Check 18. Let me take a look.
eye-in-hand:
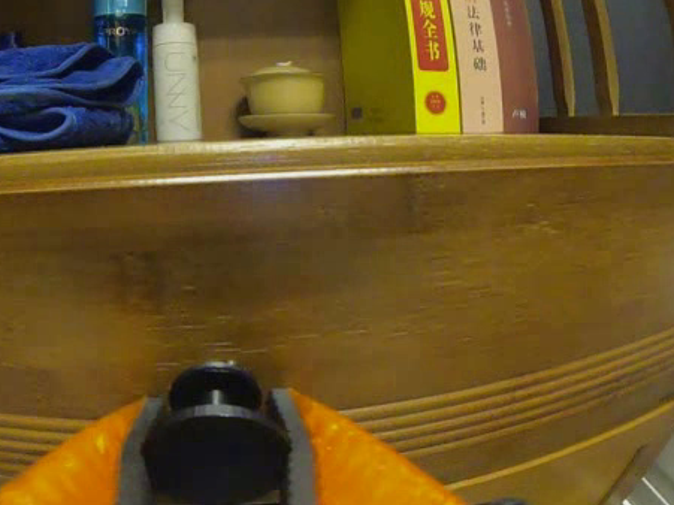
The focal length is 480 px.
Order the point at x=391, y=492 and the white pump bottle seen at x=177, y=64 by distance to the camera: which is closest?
It looks like the point at x=391, y=492 is nearer.
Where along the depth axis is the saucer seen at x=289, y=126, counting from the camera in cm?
The camera is 45.3 centimeters from the saucer seen at x=289, y=126.
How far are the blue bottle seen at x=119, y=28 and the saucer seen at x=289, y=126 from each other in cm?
approx 20.9 centimeters
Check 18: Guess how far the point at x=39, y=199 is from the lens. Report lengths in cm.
Somewhere near 11.5 centimeters.
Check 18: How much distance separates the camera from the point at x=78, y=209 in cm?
The depth is 11.9 centimeters.
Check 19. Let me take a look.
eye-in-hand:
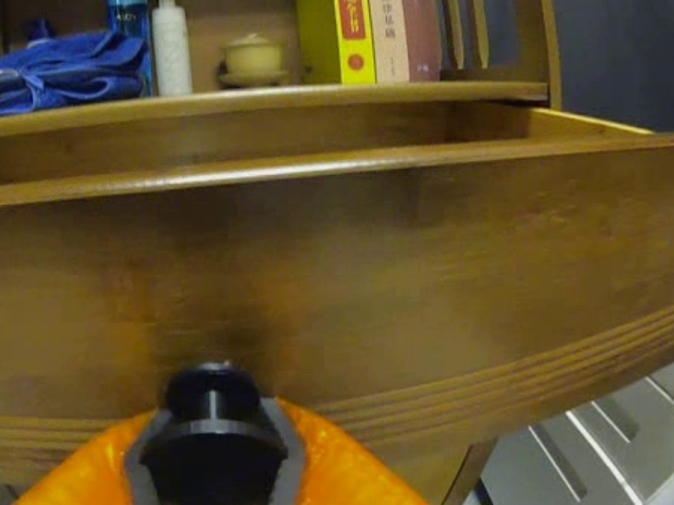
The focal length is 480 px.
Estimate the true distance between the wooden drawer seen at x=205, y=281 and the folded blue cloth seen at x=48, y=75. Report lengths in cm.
Approximately 35.5 centimeters.
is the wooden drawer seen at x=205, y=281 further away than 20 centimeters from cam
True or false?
False.
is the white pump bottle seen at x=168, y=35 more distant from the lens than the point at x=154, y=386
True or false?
True.
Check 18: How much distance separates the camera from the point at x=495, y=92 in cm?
Its depth is about 37.7 centimeters.
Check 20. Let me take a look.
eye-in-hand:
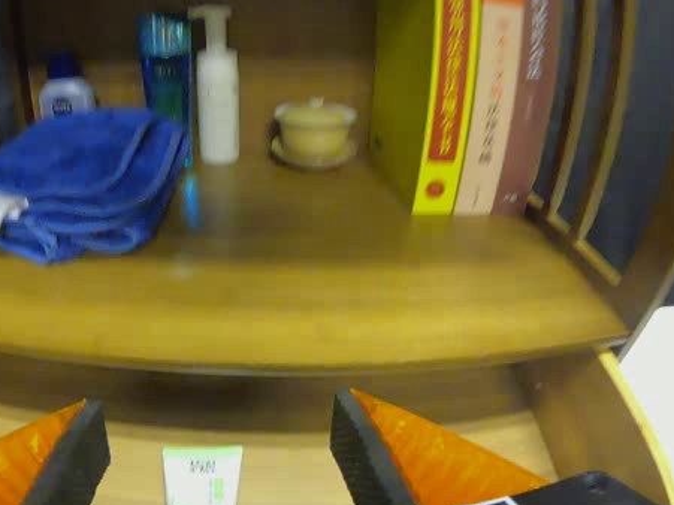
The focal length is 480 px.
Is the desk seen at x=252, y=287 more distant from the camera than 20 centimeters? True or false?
True.
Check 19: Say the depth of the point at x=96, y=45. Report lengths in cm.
39.8 centimeters from the camera.
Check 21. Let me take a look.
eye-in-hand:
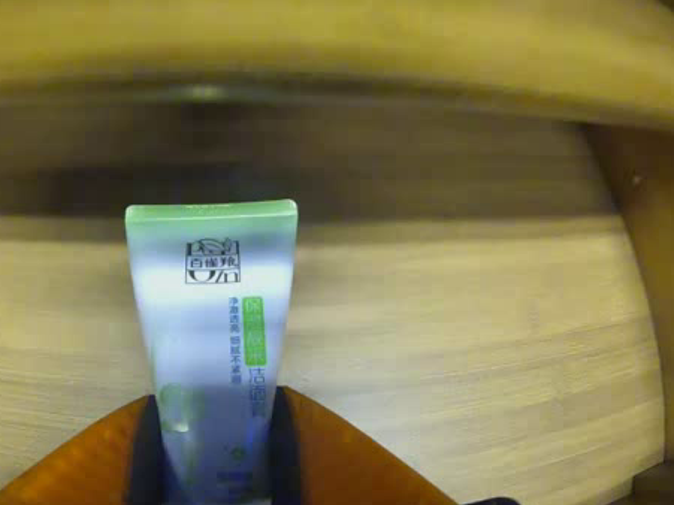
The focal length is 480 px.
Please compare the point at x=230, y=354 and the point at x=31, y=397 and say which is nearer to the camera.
It looks like the point at x=230, y=354 is nearer.
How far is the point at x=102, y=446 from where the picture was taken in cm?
Its depth is about 9.8 centimeters.
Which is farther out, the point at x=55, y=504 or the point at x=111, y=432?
My answer is the point at x=111, y=432.
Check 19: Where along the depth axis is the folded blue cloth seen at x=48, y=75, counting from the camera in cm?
Maybe 34.4 centimeters.
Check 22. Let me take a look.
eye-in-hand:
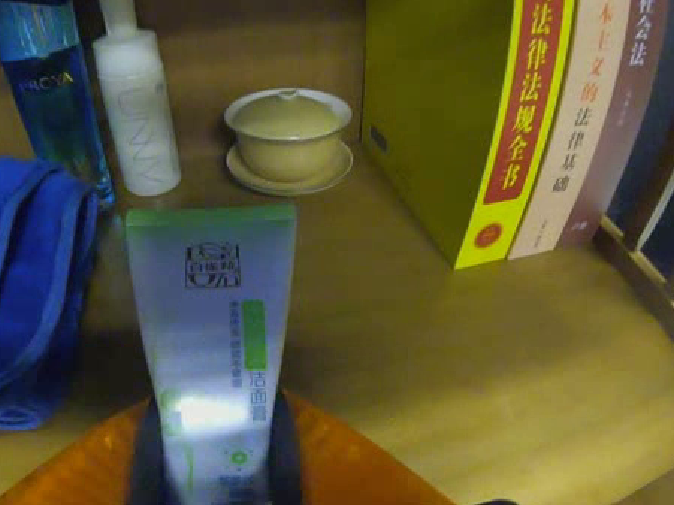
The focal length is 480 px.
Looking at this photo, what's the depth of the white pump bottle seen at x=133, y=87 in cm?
The camera is 29.4 centimeters from the white pump bottle seen at x=133, y=87.
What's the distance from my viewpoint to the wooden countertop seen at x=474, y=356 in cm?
Its depth is about 27.5 centimeters.
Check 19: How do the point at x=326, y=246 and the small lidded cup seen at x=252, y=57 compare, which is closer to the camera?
The point at x=326, y=246 is nearer the lens.
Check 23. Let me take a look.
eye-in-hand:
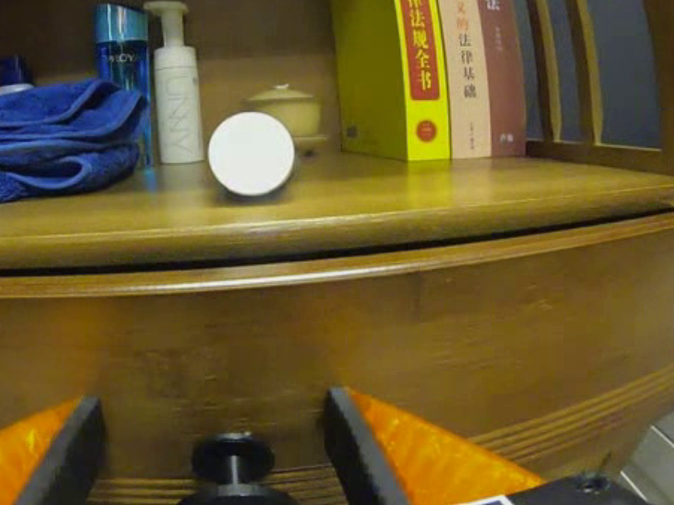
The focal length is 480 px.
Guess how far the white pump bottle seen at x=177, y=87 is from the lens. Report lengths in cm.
46.6 centimeters or so.
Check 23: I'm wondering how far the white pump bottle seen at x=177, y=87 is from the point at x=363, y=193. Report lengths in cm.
That's roughly 34.6 centimeters.
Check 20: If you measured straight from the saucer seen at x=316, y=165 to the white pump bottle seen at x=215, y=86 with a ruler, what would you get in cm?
15.1 centimeters or so.
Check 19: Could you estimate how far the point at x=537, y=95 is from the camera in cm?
36.1 centimeters, roughly.
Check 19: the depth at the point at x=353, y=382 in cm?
Estimated at 16.6 centimeters.
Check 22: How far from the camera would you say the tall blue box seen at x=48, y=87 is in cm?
About 25.3 centimeters from the camera.
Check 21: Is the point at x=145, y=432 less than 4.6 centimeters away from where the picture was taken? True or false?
False.
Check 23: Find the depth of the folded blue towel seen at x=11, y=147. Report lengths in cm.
About 23.9 centimeters.
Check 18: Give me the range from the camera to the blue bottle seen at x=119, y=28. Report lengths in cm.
I'd estimate 39.3 centimeters.
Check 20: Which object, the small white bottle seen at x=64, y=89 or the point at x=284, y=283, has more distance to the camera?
The small white bottle seen at x=64, y=89 is the more distant one.
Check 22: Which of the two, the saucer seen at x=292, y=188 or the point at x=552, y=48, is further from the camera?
The saucer seen at x=292, y=188 is further away.
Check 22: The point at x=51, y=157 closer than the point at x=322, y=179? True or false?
True.
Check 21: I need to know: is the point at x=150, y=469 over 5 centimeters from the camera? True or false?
True.
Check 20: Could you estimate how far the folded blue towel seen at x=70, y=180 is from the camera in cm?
The camera is 32.7 centimeters from the folded blue towel seen at x=70, y=180.
